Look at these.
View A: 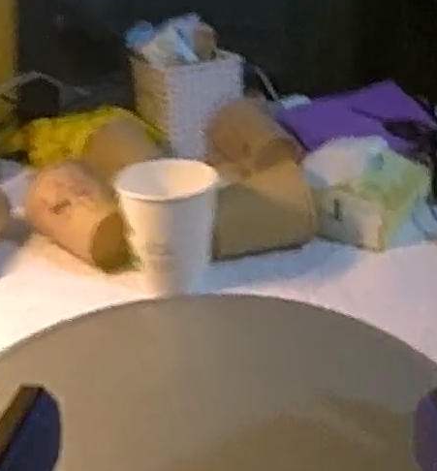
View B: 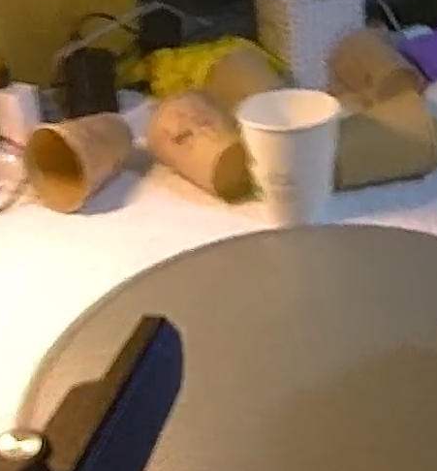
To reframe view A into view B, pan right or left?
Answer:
left
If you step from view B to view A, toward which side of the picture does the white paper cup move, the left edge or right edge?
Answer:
left edge
